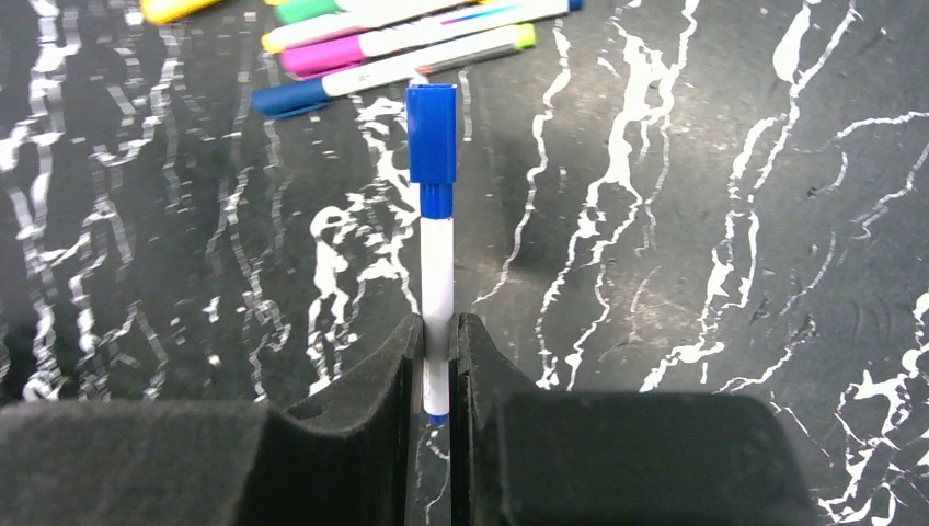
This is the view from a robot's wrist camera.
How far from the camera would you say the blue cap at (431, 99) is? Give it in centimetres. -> 11.3 centimetres
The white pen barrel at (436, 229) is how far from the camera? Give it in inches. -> 5.1 inches
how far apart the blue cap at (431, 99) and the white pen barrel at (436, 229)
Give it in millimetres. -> 34 millimetres
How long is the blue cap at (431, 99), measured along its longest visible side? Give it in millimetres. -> 34 millimetres
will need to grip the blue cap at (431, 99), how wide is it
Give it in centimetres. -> 1.2 centimetres
